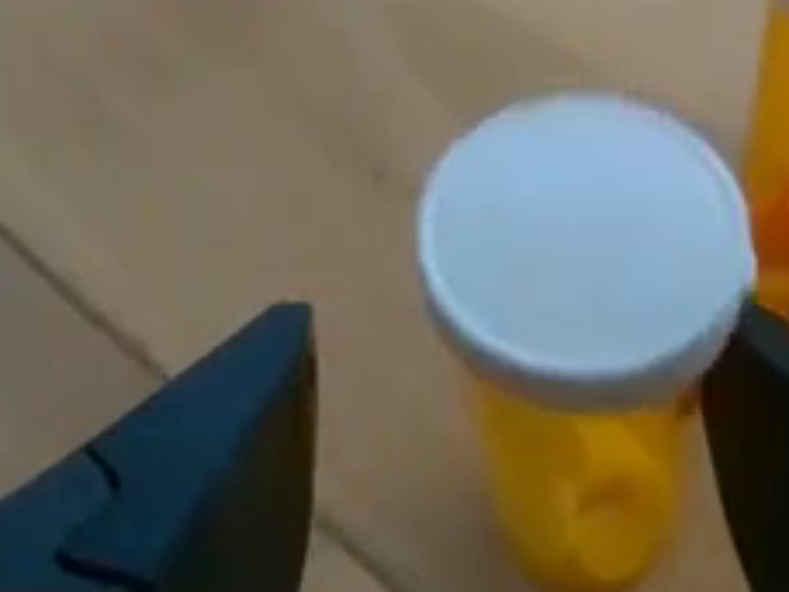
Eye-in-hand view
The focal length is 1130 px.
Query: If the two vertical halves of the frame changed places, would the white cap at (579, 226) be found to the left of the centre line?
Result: yes
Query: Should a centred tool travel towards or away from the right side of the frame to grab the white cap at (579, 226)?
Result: towards
